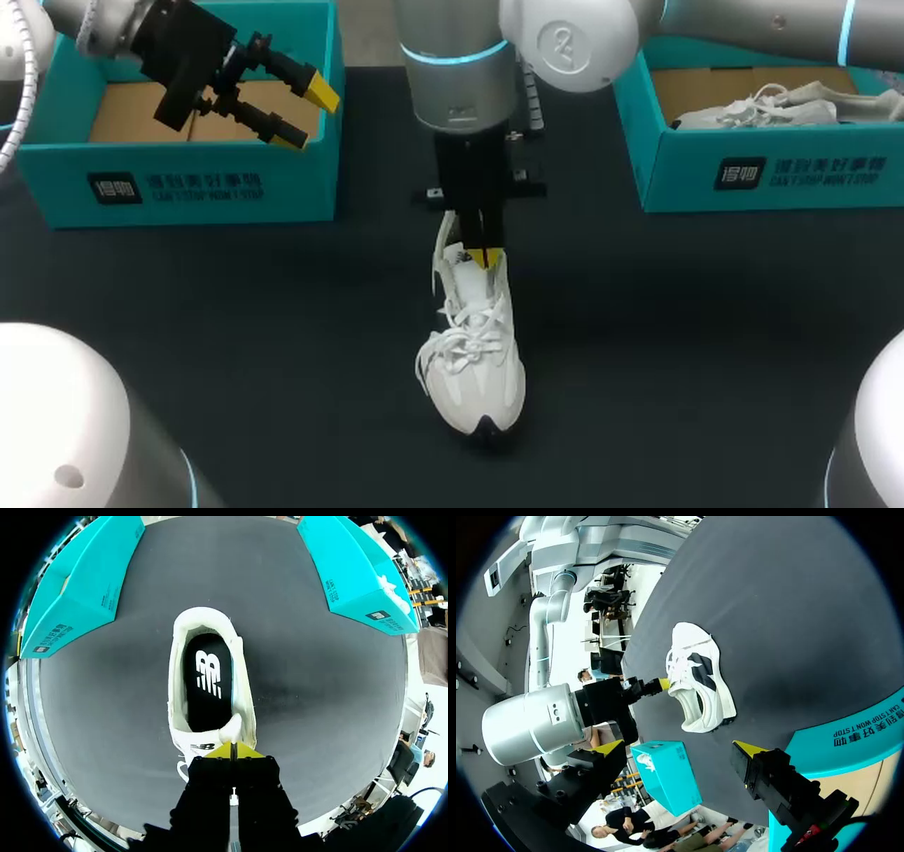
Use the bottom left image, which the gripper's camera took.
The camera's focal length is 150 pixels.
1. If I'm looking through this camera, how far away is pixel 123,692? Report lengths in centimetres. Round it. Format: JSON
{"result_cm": 20}
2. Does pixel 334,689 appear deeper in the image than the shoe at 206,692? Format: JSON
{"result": true}
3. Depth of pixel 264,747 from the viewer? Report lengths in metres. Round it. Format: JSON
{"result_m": 0.24}
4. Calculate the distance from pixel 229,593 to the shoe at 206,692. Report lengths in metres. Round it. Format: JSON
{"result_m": 0.16}
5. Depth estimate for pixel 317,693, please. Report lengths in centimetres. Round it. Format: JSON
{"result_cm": 24}
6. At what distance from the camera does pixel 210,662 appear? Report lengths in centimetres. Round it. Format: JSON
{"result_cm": 17}
